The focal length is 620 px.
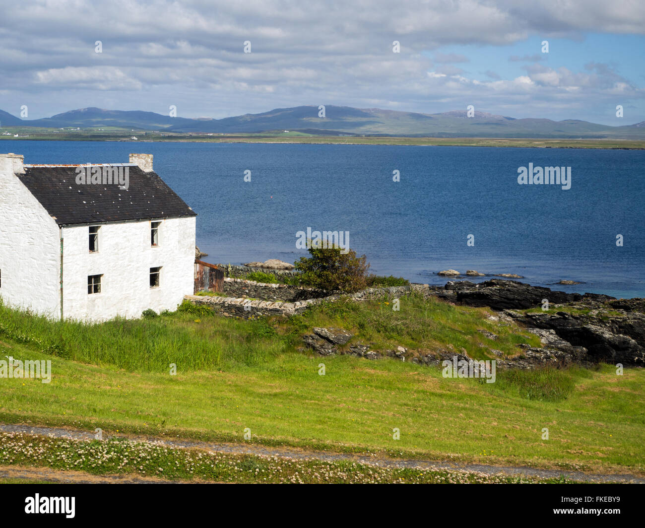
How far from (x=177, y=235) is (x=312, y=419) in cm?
1741

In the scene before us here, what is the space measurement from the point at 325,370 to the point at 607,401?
36.5ft

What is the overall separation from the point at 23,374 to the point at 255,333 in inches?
417

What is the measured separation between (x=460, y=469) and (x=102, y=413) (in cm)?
976

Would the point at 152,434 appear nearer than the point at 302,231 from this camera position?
Yes

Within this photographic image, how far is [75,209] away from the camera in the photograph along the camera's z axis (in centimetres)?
2917

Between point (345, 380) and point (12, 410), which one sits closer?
point (12, 410)

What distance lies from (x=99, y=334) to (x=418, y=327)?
1410 cm

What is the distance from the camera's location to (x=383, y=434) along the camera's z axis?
18203 millimetres

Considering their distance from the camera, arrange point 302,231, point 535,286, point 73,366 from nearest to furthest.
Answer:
point 73,366 < point 535,286 < point 302,231

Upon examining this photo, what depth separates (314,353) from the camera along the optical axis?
2688 cm

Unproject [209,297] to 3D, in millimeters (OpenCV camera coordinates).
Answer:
(-6084, 1771, 33531)

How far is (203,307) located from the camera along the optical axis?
32.6 m

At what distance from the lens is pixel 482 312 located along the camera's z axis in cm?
3500

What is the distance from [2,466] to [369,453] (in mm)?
8538

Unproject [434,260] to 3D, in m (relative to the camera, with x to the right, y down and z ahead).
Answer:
(11.08, -0.37, 61.62)

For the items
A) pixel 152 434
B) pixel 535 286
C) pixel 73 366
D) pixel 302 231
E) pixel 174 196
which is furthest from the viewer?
pixel 302 231

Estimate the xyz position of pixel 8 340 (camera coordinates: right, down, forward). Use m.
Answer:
(-11.96, 2.92, 23.81)

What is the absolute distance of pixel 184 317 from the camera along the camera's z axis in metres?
31.7

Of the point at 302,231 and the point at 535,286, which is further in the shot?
the point at 302,231

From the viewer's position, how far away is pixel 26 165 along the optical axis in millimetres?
29656

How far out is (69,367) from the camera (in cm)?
2223

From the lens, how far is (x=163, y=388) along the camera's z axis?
70.6 feet
